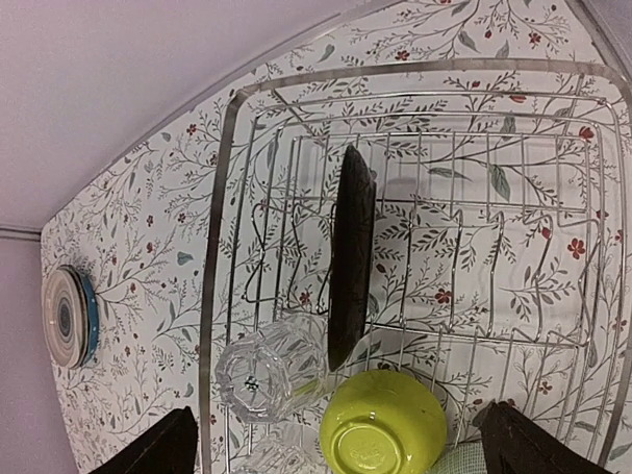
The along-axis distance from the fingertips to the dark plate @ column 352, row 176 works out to fourteen centimetres.
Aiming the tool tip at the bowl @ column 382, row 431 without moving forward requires three centimetres right and fourteen centimetres down.
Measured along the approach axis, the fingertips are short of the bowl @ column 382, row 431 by nine centimetres.
